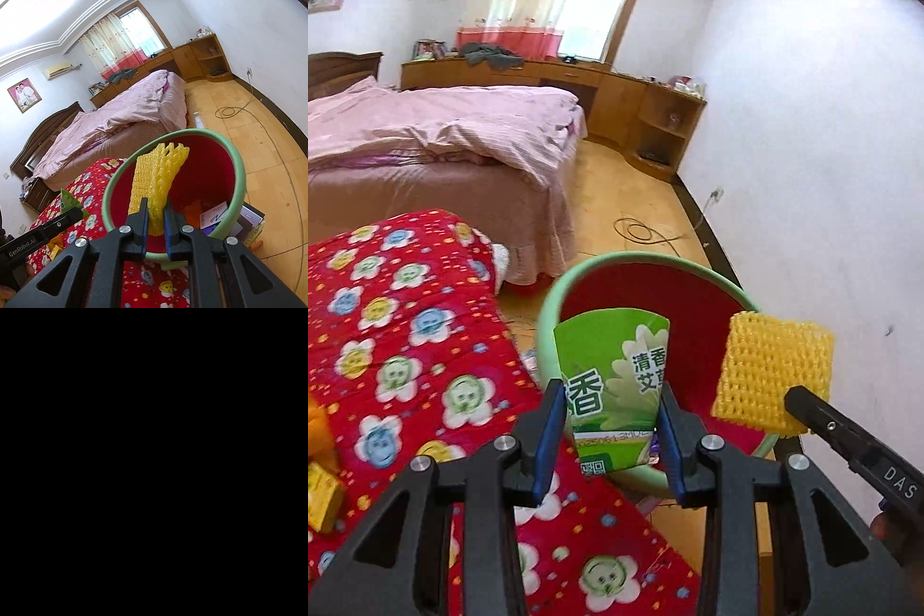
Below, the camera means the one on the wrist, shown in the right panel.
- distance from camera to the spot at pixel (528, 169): 25.9in
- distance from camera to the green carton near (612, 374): 4.1in
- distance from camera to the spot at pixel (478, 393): 6.9in
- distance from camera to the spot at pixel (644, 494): 6.8in
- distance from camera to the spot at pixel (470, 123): 23.8in
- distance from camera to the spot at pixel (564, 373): 4.4in
